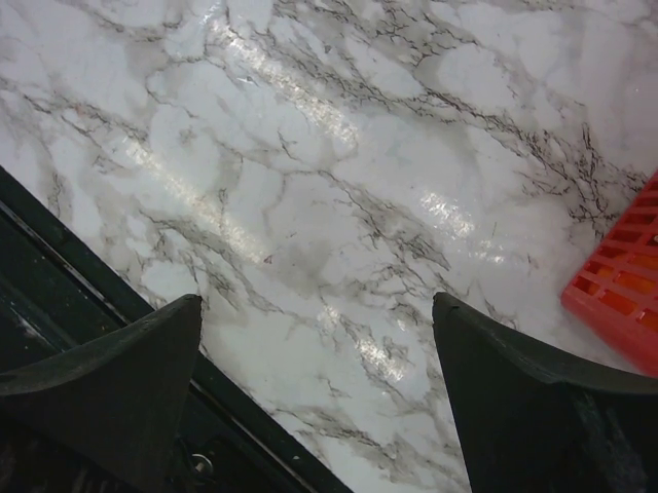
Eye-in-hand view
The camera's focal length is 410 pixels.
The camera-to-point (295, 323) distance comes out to 36 centimetres.
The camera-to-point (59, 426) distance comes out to 7 centimetres.
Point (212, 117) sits 35 centimetres from the camera.
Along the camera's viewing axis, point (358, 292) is 35 centimetres out.
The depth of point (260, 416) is 37 centimetres.
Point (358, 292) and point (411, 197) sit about 9 centimetres from each other.
